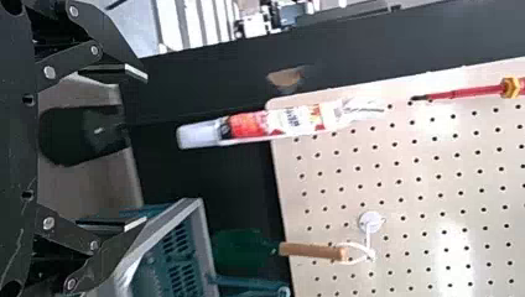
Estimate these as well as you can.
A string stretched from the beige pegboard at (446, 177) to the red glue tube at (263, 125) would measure 29 cm.
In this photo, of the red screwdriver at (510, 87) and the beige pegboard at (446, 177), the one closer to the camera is the red screwdriver.
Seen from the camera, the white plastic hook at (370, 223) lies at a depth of 42 cm.
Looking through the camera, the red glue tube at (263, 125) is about 33 cm away.
